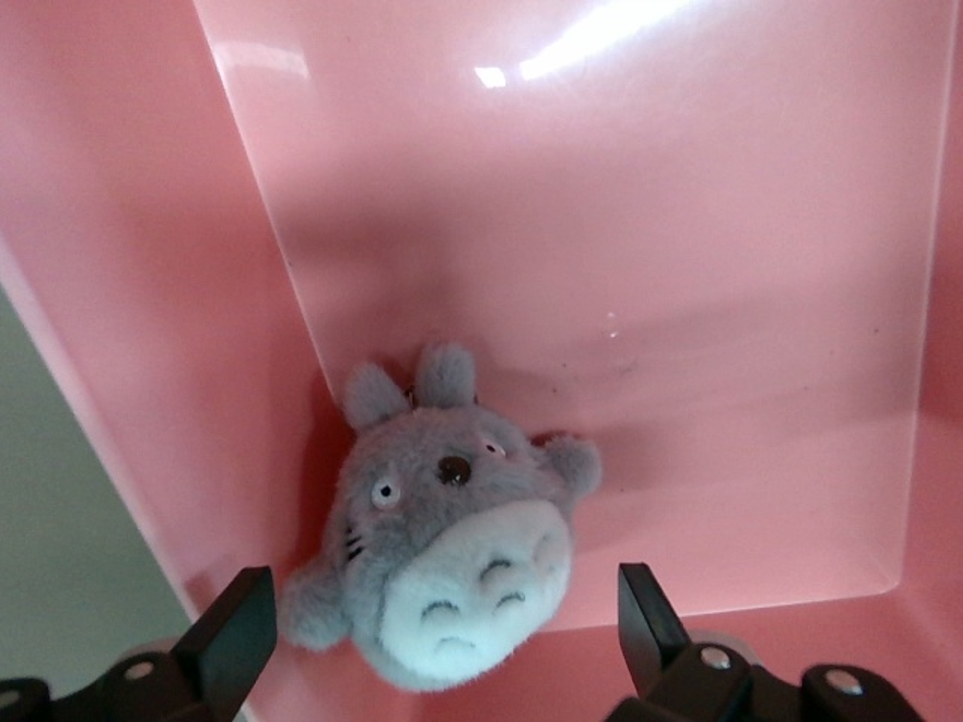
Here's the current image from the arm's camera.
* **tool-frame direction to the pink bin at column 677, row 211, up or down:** up
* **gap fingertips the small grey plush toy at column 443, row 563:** 0.5 centimetres
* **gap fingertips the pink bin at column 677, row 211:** 13.6 centimetres
